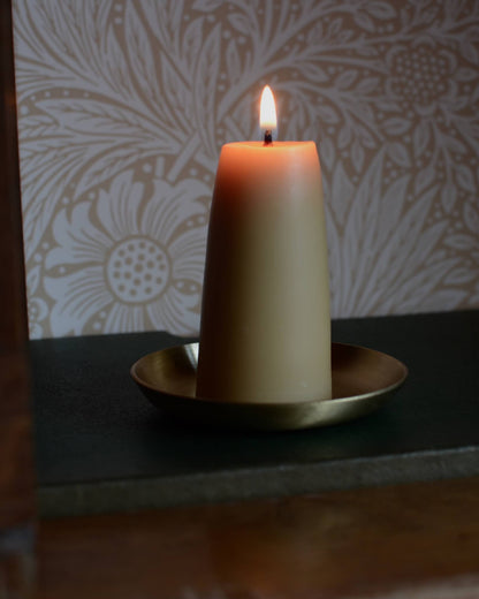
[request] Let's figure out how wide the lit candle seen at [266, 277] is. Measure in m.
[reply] About 0.065 m.
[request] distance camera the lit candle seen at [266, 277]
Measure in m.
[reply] About 0.673 m.
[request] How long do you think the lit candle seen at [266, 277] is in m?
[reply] About 0.165 m.
